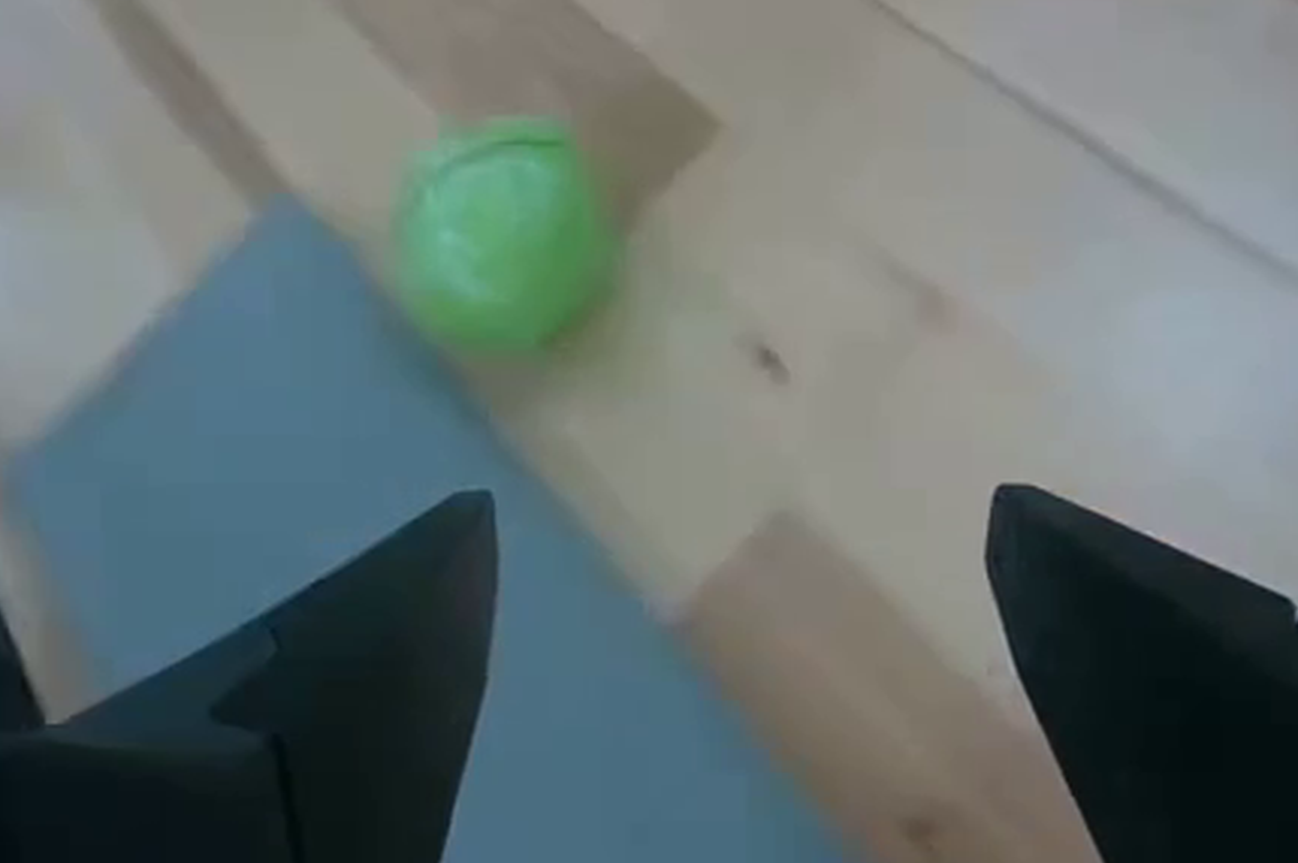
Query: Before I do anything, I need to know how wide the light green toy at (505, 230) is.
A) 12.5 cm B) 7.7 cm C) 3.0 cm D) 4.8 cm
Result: D
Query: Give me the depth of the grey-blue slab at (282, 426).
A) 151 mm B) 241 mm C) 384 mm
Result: B
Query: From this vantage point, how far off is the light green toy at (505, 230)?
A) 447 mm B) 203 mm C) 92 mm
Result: B
